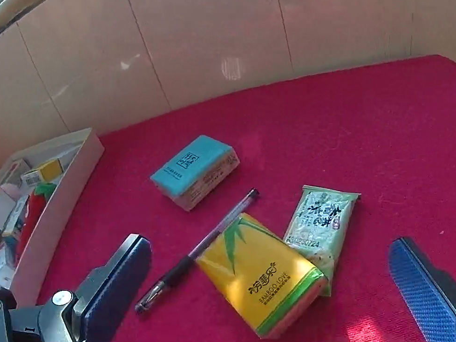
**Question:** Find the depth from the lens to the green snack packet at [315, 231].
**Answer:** 20.1 centimeters

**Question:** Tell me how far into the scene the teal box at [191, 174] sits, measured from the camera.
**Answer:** 25.2 centimeters

